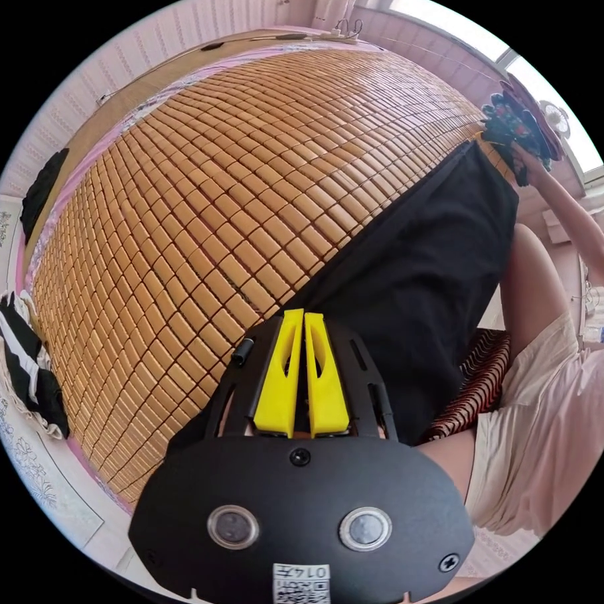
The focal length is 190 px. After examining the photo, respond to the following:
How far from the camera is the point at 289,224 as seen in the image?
0.252 metres

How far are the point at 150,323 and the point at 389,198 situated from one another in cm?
43.0

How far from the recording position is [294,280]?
0.246 metres

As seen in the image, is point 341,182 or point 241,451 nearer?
point 241,451

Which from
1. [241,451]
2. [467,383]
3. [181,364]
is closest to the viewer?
[241,451]

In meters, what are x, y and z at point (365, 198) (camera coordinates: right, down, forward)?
(0.099, -0.164, 0.261)

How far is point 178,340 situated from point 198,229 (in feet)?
0.543

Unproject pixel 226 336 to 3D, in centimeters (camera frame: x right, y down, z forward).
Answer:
(-10.1, 4.5, 23.6)

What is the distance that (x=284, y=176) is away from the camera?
10.20 inches

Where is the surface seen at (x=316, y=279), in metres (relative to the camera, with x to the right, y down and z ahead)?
(0.019, -0.028, 0.235)

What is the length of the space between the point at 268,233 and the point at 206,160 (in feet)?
0.665

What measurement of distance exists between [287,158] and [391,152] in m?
0.210

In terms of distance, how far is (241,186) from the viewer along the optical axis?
254 millimetres

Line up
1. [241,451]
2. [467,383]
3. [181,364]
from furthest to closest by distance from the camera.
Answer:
[467,383] → [181,364] → [241,451]

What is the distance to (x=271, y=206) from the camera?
25.3 centimetres

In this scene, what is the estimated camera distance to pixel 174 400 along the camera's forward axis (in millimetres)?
222

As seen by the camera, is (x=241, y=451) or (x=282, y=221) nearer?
(x=241, y=451)

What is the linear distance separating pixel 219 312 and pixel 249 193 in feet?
0.599

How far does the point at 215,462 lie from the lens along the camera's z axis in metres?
0.041

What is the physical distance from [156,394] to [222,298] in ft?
0.634

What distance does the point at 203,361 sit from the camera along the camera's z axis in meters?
0.231

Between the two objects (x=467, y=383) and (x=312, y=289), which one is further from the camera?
(x=467, y=383)

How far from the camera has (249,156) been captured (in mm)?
259
